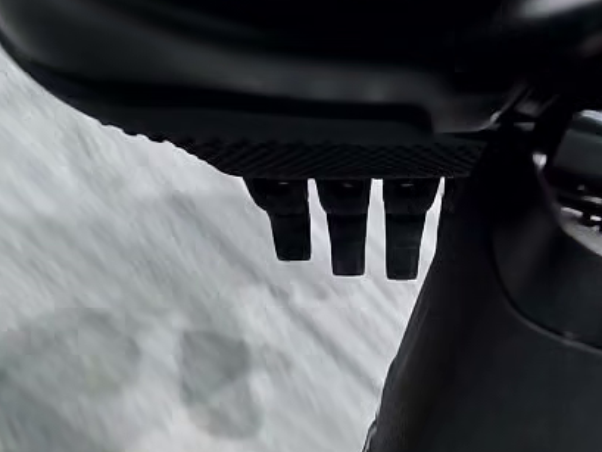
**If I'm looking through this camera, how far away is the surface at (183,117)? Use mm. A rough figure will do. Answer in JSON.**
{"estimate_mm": 67}

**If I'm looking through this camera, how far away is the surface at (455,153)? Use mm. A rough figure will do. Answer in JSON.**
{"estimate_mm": 66}

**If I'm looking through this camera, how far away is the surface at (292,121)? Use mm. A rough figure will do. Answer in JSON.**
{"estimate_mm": 63}

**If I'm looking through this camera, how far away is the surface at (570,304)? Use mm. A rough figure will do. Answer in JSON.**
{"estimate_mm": 47}

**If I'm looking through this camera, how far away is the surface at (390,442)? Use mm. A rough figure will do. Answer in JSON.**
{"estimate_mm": 72}

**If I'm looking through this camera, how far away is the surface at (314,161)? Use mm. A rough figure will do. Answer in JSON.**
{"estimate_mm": 79}

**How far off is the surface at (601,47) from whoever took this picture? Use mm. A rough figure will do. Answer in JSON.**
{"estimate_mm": 45}

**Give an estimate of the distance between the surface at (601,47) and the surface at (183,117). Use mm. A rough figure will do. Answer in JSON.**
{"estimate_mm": 53}

